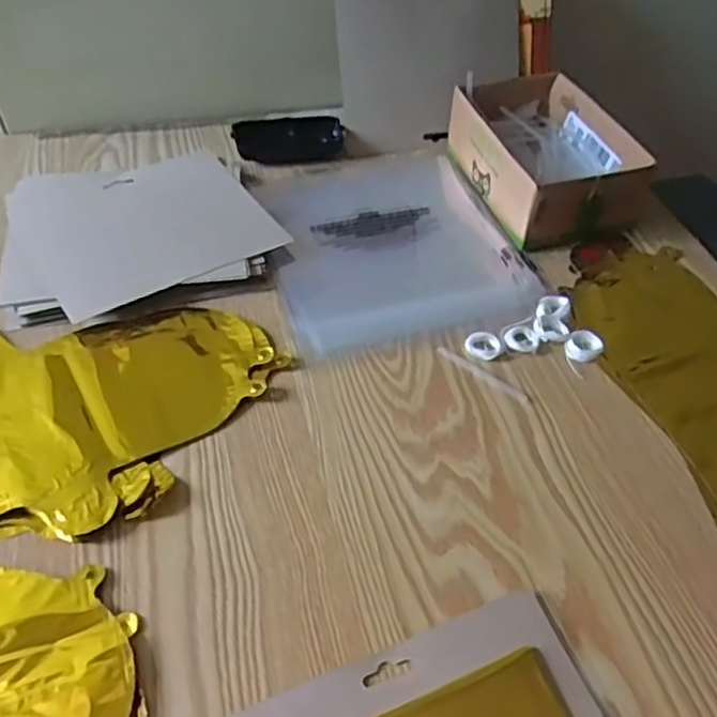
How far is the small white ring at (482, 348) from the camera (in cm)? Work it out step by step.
Endpoints: (464, 347), (505, 347)
Real span ≈ 3.2 cm
Span in pixels = 505 - 464 = 41 px
Focal length ≈ 710 px
Depth = focal length * real span / span in pixels = 710 * 3.2 / 41 = 55.4 cm
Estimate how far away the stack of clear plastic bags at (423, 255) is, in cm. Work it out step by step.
Endpoints: (295, 341), (545, 285)
Real span ≈ 23.6 cm
Span in pixels = sqrt((545 - 295)^2 + (341 - 285)^2) = 256 px
Depth = focal length * real span / span in pixels = 710 * 23.6 / 256 = 65.5 cm
